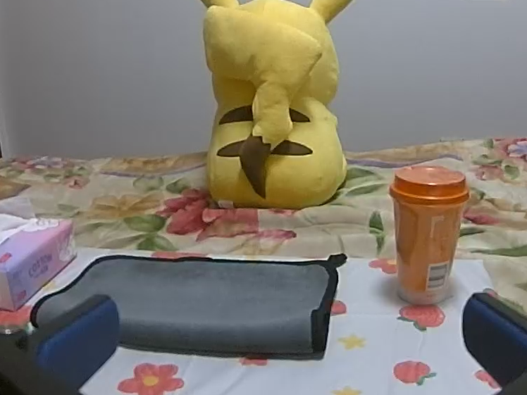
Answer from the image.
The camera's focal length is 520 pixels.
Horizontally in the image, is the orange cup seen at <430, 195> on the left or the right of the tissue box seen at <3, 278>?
Right.

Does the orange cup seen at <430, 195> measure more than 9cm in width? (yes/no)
No.

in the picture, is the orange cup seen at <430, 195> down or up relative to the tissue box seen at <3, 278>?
Up.

